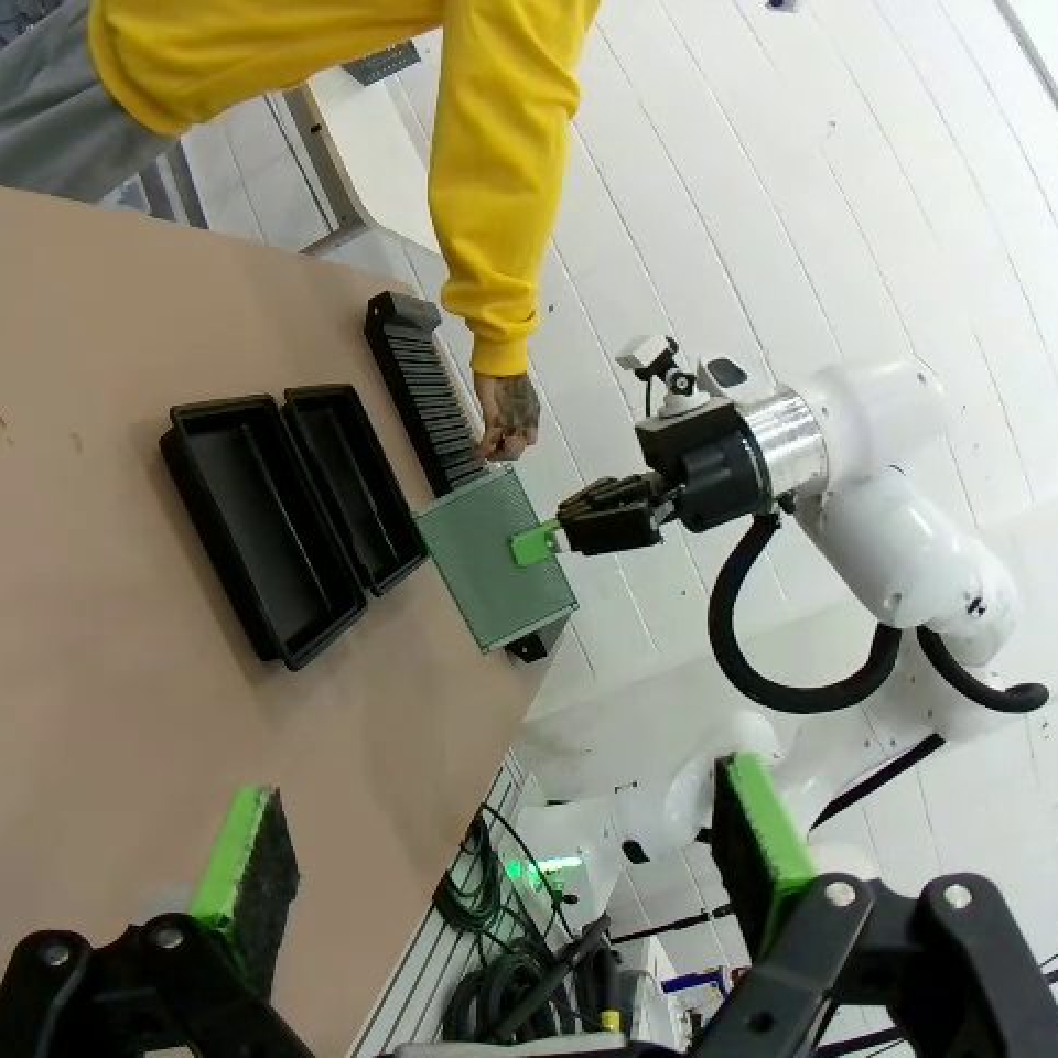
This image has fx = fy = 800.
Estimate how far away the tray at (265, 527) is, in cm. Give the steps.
Physical span ≈ 18.8 cm
Edge pixels: (207, 404), (321, 648)
Span in pixels = √((321 - 207)² + (648 - 404)²) = 269 px
Distance from the camera = focal length × physical span / span in pixels = 800 × 18.8 / 269 = 55.9 cm
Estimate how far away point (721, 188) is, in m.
1.88
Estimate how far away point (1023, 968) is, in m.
0.07
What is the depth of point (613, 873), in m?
1.08
